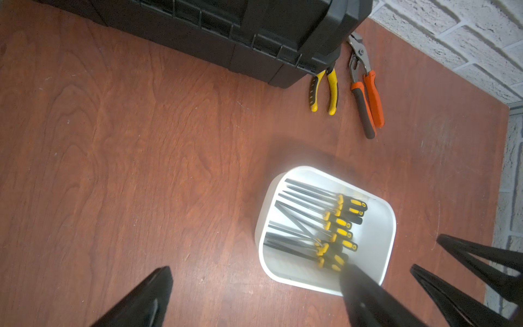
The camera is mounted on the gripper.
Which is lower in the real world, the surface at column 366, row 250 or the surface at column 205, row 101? The surface at column 205, row 101.
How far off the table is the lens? 0.311 metres.
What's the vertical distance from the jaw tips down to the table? 0.220 metres.
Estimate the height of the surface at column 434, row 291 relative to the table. 0.193 metres.
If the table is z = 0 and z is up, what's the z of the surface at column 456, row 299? 0.208 metres.
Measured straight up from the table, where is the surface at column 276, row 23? 0.131 metres.
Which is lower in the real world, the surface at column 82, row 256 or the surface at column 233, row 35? The surface at column 82, row 256.
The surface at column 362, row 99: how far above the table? 0.018 metres.
